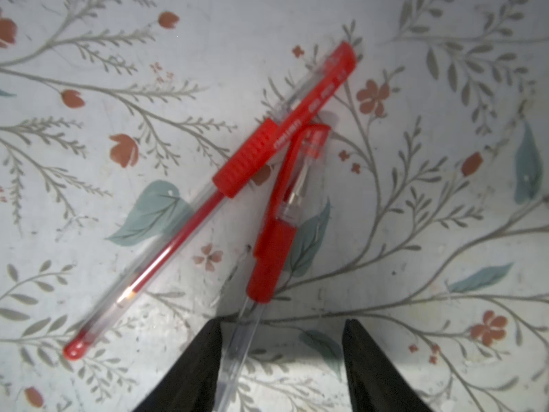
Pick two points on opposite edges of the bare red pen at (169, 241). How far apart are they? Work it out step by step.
Physical span ≈ 15.9 cm
Opposite edges: (63, 352), (354, 50)
Span in the image = sqrt((354 - 63)^2 + (352 - 50)^2) = 419 px
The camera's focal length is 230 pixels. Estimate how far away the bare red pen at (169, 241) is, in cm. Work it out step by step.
Distance from the camera = focal length * physical span / span in the image = 230 * 15.9 / 419 = 8.7 cm
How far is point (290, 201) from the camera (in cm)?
8.8
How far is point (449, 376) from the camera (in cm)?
10.3
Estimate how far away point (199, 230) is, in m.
0.091
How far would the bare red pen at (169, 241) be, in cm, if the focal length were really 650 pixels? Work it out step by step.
Distance from the camera = focal length * physical span / span in the image = 650 * 15.9 / 419 = 24.7 cm
